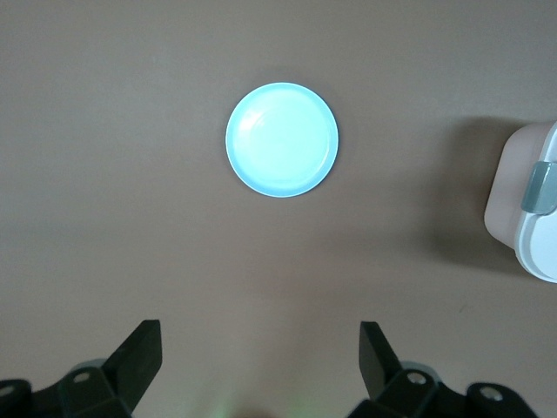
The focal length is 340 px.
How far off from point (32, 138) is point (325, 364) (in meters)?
0.677

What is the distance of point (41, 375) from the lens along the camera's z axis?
2.255 feet

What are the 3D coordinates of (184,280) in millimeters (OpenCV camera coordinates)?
(-182, 127, 630)

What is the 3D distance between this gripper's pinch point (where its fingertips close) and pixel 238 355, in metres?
0.542

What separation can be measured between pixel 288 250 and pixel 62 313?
46.4cm

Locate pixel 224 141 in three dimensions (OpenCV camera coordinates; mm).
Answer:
(-96, -121, 575)

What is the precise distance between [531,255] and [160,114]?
59.0 centimetres

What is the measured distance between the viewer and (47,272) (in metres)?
0.640

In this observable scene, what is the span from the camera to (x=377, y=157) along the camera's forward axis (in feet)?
1.863

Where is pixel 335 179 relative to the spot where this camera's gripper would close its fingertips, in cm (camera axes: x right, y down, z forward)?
(10.3, -11.9, 41.4)

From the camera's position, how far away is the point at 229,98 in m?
0.560

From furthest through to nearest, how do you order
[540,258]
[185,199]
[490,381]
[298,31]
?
[490,381] → [185,199] → [298,31] → [540,258]

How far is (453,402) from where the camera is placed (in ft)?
0.329

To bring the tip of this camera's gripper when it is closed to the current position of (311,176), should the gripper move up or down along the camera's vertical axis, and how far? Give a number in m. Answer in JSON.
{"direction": "up", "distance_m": 0.124}

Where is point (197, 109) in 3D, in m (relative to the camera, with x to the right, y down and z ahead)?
(-0.142, -0.174, 0.566)

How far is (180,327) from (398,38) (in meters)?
0.637

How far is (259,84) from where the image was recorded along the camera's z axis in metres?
0.554

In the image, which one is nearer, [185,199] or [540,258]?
[540,258]

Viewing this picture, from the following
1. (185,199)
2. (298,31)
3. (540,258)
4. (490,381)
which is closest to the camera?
(540,258)

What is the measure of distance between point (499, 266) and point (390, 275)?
19.1 cm

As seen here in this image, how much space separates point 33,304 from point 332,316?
583 mm

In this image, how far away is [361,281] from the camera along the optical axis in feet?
2.011

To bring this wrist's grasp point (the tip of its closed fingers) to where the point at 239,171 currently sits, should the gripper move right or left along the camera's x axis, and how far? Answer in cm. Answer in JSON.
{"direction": "left", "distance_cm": 6.0}

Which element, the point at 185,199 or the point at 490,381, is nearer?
the point at 185,199

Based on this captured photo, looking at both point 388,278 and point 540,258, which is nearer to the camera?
point 540,258

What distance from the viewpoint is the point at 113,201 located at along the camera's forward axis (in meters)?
0.605

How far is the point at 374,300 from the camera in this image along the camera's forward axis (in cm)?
61.9
